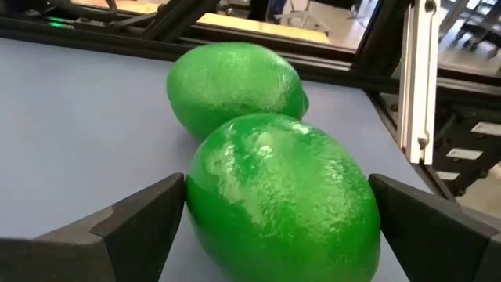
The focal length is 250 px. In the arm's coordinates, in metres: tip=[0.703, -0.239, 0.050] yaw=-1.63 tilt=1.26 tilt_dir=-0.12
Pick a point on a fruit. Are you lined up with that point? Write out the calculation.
Fruit: at (280, 200)
Where the gripper would land, going straight down: (276, 187)
Error right in the image ≈ -0.005 m
Error up in the image ≈ -0.024 m
Image right, in the arm's axes = (cos(yaw), sin(yaw)) = (cos(-1.63), sin(-1.63)) = (-0.059, -0.998)
Image up, in the arm's axes = (-sin(yaw), cos(yaw)) = (0.998, -0.059)
Move = error right × image right + error up × image up = -0.005 × (-0.059, -0.998) + (-0.024) × (0.998, -0.059) = (-0.024, 0.006) m
Target = tip + move = (0.703, -0.239) + (-0.024, 0.006) = (0.679, -0.233) m
Length of the move = √((-0.024)² + 0.006²) = 0.025 m
Lined up (within 0.02 m)? 0.025 ≥ 0.02, so no
